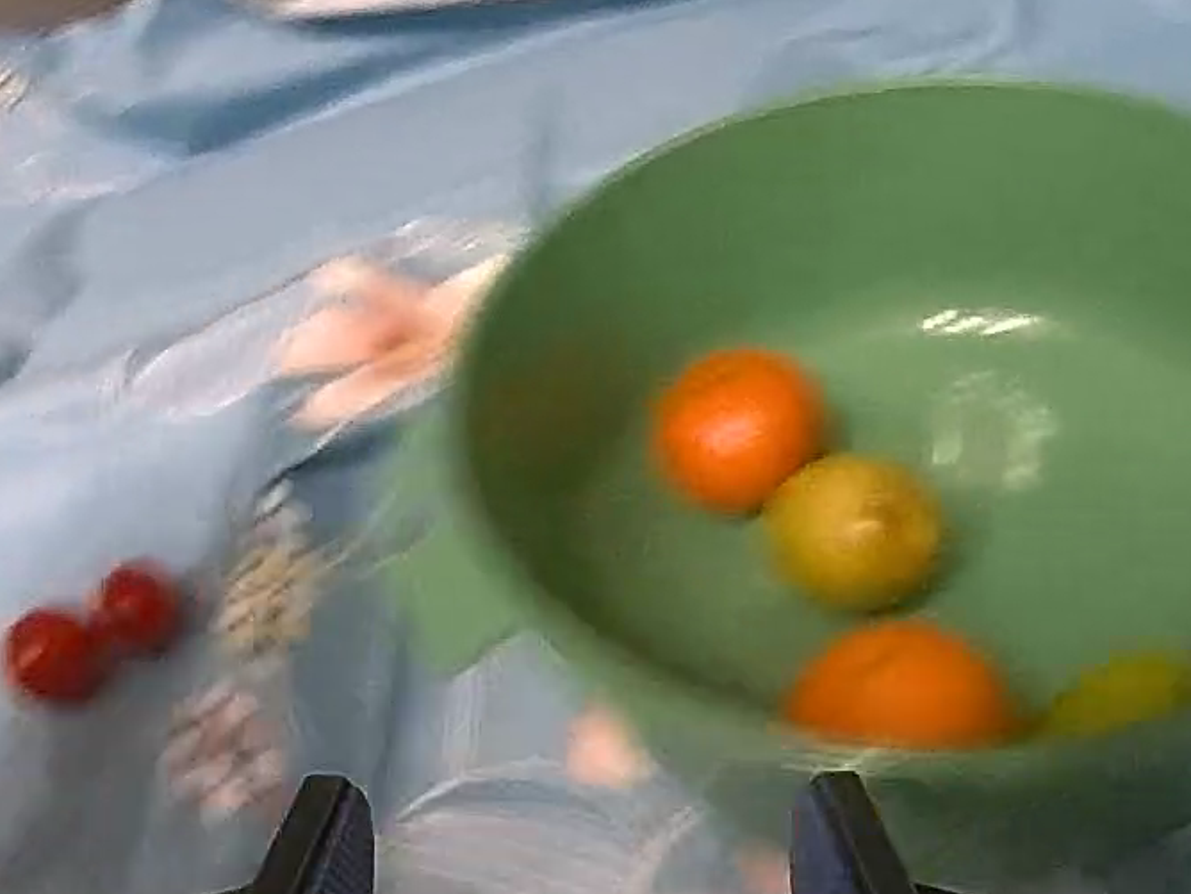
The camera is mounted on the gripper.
Which of the yellow round fruit at x=858, y=529 or the red tomato at x=56, y=659 does not have the other one to its left, from the camera's view?
the red tomato

From the camera's viewpoint, on which side of the yellow round fruit at x=858, y=529 is the red tomato at x=56, y=659 not located: left or right?
right

To slide the green bowl at x=1165, y=384 away from the centre of the photo, which side of it should you push on, right or left?
left

